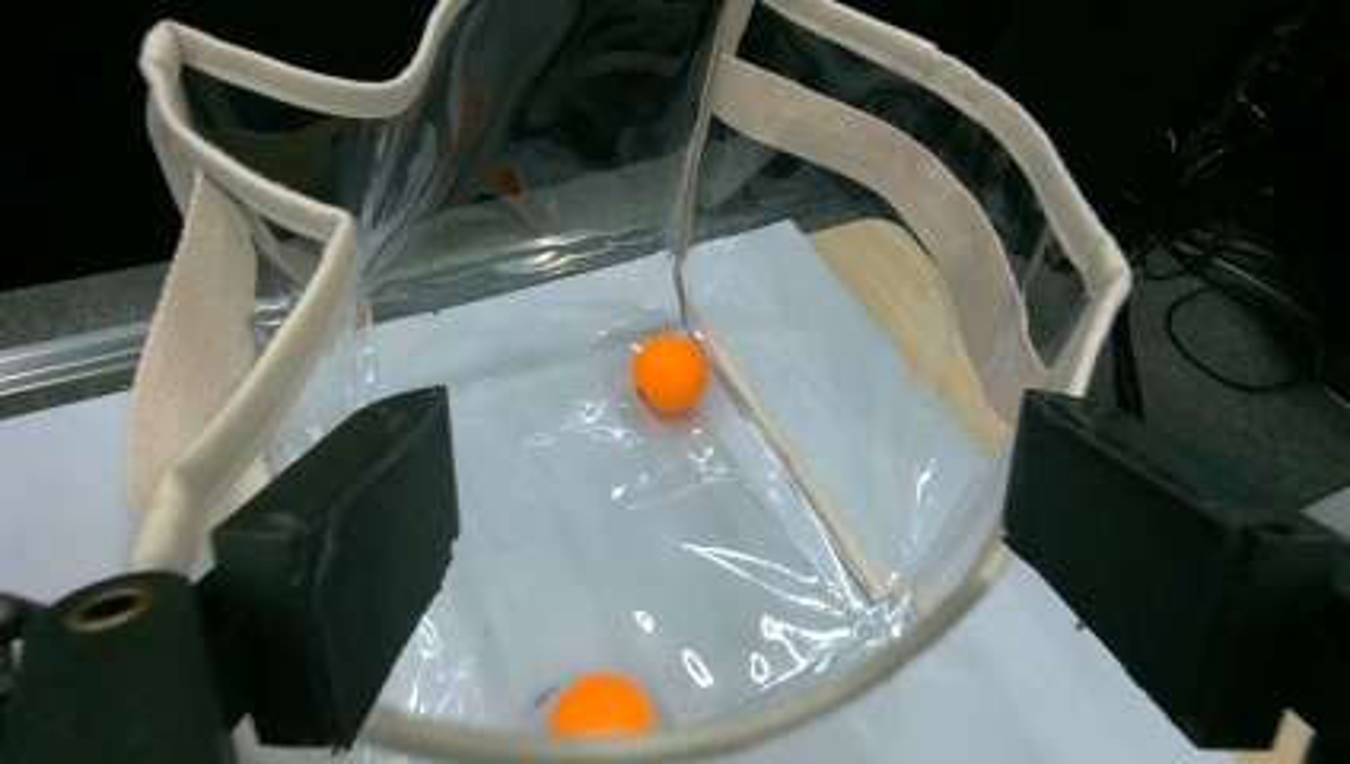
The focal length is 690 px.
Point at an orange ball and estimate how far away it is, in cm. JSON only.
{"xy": [667, 364], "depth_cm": 36.4}
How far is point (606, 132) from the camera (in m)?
0.304
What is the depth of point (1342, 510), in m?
1.123
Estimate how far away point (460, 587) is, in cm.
30.7
